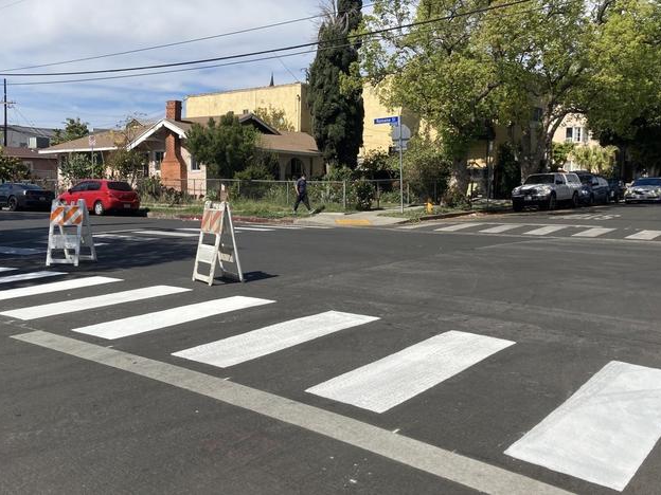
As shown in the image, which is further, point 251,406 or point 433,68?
point 433,68

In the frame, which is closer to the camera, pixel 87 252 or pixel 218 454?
pixel 218 454

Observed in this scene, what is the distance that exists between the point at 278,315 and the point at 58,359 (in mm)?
2526

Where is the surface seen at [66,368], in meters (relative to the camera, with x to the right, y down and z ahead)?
(-2.28, 1.05, 5.64)

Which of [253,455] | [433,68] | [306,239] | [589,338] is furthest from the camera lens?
[433,68]

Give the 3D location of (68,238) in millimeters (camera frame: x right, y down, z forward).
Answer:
(-4765, -164, 11867)

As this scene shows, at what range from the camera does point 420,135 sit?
38.6m

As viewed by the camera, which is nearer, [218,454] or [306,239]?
[218,454]

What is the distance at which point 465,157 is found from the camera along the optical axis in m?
30.3

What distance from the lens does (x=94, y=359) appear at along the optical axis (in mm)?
5905

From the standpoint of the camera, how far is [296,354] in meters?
6.05

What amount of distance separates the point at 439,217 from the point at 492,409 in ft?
71.0

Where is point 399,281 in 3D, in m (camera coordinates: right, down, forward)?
(1.06, 0.53, 9.96)

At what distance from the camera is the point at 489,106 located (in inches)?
1105

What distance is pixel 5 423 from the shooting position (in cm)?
441

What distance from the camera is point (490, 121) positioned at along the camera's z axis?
103ft

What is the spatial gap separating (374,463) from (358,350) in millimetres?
2347

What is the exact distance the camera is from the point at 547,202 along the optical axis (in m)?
29.2

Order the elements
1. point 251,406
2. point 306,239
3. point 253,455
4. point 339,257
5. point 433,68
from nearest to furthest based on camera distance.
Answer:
point 253,455 < point 251,406 < point 339,257 < point 306,239 < point 433,68

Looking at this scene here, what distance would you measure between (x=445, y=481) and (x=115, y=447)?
2009 mm

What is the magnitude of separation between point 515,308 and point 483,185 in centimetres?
3253

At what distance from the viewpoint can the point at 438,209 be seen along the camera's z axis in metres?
27.5

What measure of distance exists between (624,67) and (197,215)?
20045 millimetres
